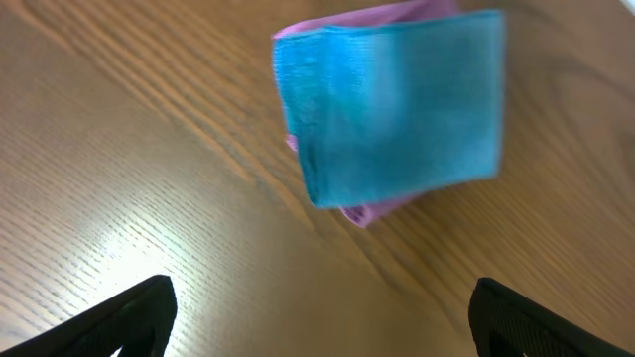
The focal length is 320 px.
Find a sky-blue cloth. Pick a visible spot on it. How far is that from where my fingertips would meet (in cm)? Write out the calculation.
Where the fingertips would meet: at (317, 292), depth ≈ 9.5 cm
Sky-blue cloth: at (391, 88), depth ≈ 20.2 cm
Forward = object depth - fingertip depth = 20.2 - 9.5 = 10.7 cm
Right of the fingertips ≈ 4.6 cm
Down from the fingertips ≈ -9.0 cm
Distance = √(forward² + right² + down²) = √(10.7² + 4.6² + (-9.0)²) = 14.7 cm
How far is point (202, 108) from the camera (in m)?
0.246
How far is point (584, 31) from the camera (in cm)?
29.7
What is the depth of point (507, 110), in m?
0.288
